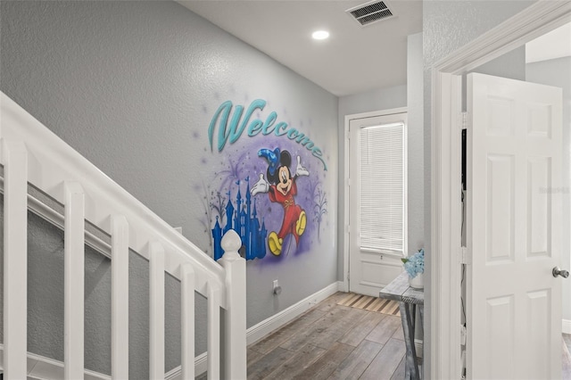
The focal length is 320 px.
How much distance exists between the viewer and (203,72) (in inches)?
95.9

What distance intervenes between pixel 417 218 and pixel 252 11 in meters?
2.15

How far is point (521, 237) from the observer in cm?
177

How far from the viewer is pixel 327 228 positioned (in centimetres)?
427

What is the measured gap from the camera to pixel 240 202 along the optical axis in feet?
9.14

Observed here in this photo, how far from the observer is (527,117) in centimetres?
179

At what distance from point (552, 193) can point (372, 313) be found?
2315mm

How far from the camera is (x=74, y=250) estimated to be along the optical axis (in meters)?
0.71

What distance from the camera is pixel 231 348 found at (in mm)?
1017

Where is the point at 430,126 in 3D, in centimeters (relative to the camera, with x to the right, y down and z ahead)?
(79, -35, 175)

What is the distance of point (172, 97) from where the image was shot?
86.8 inches

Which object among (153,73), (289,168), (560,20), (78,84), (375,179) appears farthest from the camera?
(375,179)

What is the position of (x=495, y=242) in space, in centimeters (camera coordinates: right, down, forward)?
(112, 28, 171)

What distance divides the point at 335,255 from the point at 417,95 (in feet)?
8.02

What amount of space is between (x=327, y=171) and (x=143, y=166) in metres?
2.65

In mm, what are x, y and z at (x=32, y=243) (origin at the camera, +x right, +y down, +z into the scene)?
(-1190, 254, 1515)

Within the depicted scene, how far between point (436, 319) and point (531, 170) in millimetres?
987

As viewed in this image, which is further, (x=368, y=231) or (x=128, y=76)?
(x=368, y=231)

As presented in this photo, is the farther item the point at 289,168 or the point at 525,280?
the point at 289,168

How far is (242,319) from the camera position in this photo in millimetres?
1056

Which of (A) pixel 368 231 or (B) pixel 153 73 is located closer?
(B) pixel 153 73

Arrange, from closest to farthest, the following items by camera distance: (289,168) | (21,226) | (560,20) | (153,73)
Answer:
1. (21,226)
2. (560,20)
3. (153,73)
4. (289,168)

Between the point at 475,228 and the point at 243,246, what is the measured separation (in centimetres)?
182
